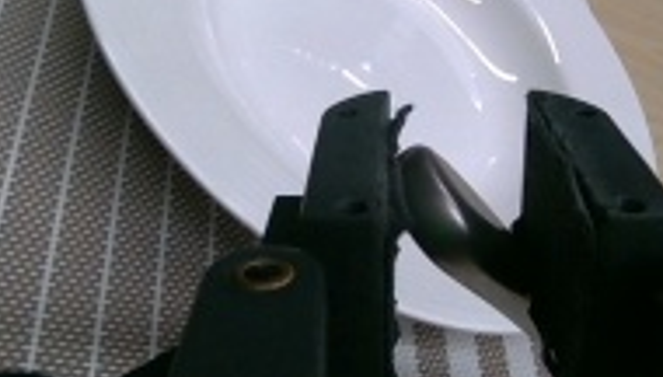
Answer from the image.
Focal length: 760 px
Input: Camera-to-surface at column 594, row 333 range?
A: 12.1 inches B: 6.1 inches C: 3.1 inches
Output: C
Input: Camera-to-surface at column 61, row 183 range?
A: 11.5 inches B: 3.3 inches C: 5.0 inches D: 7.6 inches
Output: D
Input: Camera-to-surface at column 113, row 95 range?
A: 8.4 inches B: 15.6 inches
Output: A
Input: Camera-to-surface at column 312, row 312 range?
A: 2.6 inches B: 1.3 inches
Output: A
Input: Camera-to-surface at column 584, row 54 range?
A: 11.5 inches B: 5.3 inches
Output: A
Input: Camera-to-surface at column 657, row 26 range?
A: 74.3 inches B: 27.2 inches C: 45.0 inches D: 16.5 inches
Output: D
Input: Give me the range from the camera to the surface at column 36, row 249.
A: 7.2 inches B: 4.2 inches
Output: A
